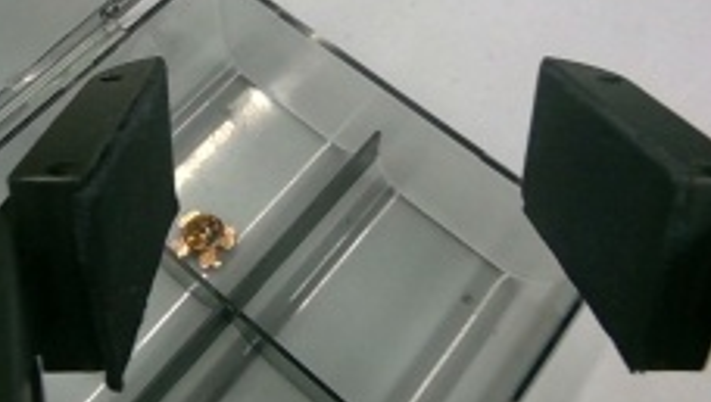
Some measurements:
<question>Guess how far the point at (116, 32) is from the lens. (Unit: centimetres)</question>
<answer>The depth is 16.5 centimetres.</answer>
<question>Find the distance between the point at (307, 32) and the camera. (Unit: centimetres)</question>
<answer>It's 16.8 centimetres away.</answer>
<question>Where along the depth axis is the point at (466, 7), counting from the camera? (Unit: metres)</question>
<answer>Around 0.232 metres.</answer>
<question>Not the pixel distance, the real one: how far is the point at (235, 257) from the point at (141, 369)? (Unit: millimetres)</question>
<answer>That's roughly 38 millimetres.</answer>
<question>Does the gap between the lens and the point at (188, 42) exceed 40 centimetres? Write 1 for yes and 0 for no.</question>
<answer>0</answer>
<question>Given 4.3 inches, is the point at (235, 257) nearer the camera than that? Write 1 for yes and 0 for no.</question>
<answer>0</answer>
